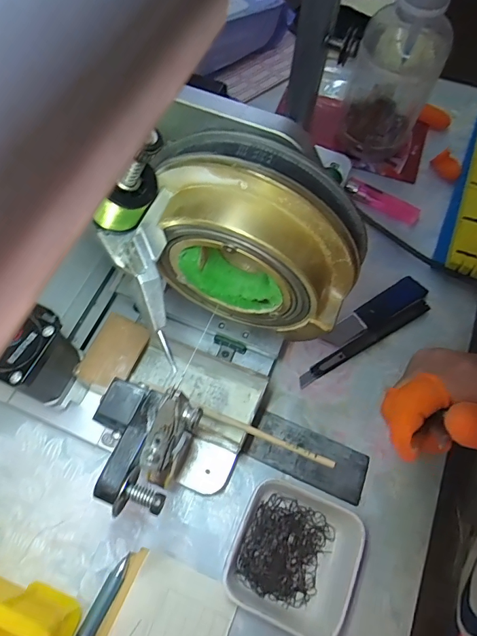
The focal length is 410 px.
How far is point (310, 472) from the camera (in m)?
0.32
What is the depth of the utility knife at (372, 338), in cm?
35.8
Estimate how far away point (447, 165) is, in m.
0.43
